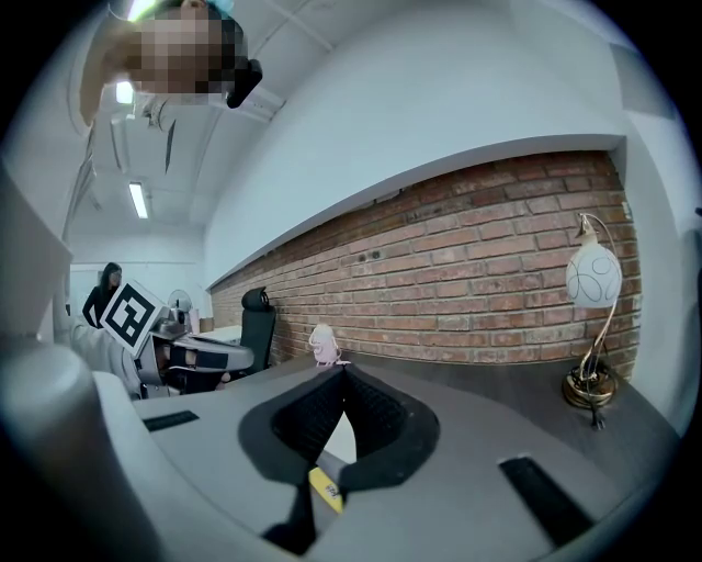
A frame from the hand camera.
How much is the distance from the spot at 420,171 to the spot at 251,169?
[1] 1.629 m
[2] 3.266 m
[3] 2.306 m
[1]

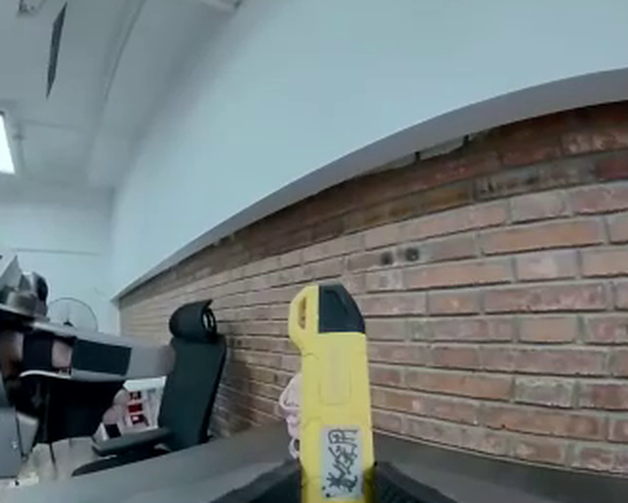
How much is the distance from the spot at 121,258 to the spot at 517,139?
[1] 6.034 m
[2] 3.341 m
[2]

